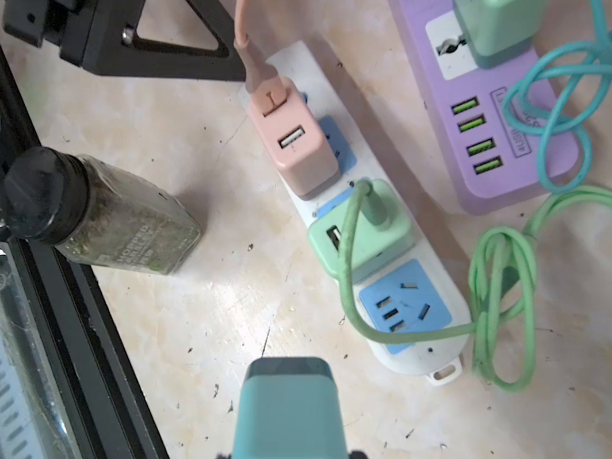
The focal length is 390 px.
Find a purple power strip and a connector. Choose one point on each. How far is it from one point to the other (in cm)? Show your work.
Purple power strip: at (452, 82), depth ≈ 19.6 cm
Connector: at (288, 128), depth ≈ 17.3 cm
Difference in the image plane ≈ 8.8 cm
Depth difference = 19.6 - 17.3 = 2.3 cm
Straight-line distance = √(difference in the image plane² + depth difference²) = √(8.8² + 2.3²) = 9.1 cm
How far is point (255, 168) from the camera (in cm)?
26.2
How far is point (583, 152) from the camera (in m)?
0.179
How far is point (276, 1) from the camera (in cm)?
27.4
